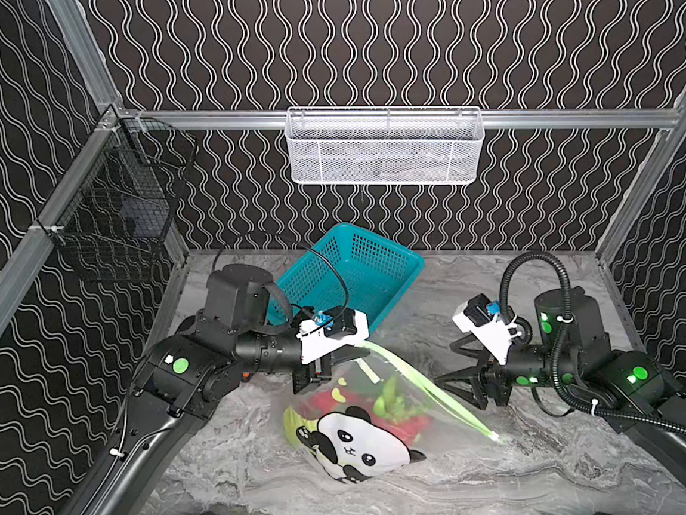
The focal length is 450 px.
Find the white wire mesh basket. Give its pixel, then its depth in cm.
(385, 146), 104.3 cm
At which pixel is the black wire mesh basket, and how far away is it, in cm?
(111, 213), 95.4 cm
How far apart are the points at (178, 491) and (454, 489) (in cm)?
52.4
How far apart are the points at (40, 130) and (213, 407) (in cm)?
61.9
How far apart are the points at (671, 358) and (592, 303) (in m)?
0.642
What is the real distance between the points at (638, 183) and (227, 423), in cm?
109.8
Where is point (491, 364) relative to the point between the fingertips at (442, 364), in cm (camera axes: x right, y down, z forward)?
5.1, -1.2, -8.6
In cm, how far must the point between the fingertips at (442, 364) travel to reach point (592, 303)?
23.9
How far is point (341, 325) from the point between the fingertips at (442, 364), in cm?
24.9
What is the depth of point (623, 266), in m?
1.199
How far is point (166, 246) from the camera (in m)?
1.223
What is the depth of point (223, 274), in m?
0.477
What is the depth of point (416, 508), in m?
0.823
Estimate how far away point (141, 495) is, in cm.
42.4
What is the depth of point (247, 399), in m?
0.964
